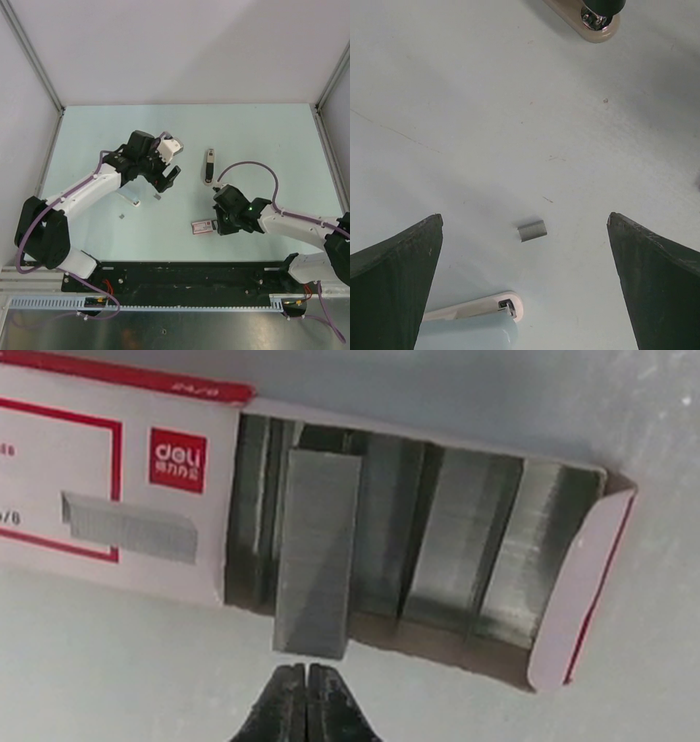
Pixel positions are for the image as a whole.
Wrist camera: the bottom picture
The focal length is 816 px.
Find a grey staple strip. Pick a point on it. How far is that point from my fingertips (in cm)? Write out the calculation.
Where the fingertips would meet: at (308, 680), depth ≈ 14.9 cm
Grey staple strip: at (316, 560), depth ≈ 14.1 cm
Forward = object depth − fingertip depth = 14.1 − 14.9 = -0.8 cm
Right of the fingertips ≈ 0.2 cm
Down from the fingertips ≈ -2.2 cm
Total distance = √(forward² + right² + down²) = √((-0.8)² + 0.2² + (-2.2)²) = 2.3 cm
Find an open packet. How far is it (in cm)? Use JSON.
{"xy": [242, 514], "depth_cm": 13.8}
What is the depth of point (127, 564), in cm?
14.7
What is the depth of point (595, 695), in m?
0.15
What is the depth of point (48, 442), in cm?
14.0
